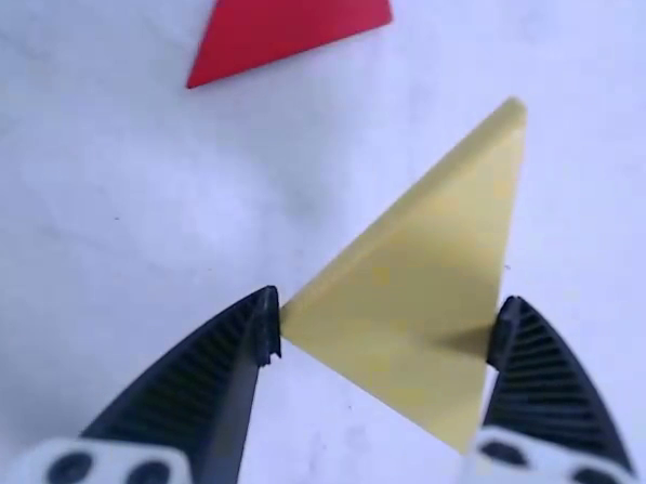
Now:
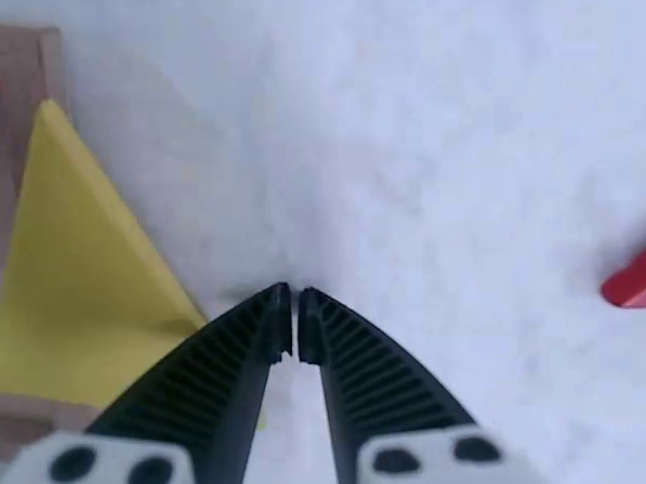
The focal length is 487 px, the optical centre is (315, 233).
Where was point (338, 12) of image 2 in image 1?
out of view
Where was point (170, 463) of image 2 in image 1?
on the gripper
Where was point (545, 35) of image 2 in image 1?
out of view
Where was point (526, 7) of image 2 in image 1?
out of view
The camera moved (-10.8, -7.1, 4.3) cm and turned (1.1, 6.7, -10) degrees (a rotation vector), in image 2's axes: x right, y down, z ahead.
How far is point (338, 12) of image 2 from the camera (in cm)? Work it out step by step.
Same point in image 1: out of view, so can't triangulate
Estimated depth ~ 10.3 cm
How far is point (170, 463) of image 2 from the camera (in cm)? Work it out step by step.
Same point in image 1: it moves with the camera, so can't triangulate
Estimated depth ~ 7.5 cm
